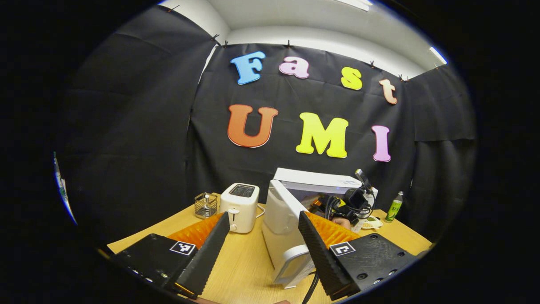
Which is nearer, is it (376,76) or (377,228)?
(377,228)

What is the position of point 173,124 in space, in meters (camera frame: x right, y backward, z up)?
(-0.570, -0.684, 0.187)

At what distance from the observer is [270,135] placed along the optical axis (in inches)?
33.00

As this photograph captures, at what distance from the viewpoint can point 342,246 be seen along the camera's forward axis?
6.1 centimetres

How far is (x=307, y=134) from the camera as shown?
83.5cm

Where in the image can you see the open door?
(281,222)

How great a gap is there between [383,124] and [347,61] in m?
0.629

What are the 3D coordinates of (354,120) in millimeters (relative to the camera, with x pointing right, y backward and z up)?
(561, -811, 237)

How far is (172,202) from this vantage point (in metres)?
0.708

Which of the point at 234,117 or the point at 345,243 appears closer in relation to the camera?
the point at 345,243

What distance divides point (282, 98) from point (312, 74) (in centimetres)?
31.8

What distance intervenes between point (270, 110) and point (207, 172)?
589 millimetres

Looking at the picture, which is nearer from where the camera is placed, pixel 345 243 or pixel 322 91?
pixel 345 243

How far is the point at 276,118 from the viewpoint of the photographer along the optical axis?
0.841 meters

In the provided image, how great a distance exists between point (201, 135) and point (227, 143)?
18.1 centimetres

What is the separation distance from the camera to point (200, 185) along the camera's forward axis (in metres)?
0.826

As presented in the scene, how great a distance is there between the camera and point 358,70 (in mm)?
786

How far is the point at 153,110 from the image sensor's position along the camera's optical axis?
0.534m
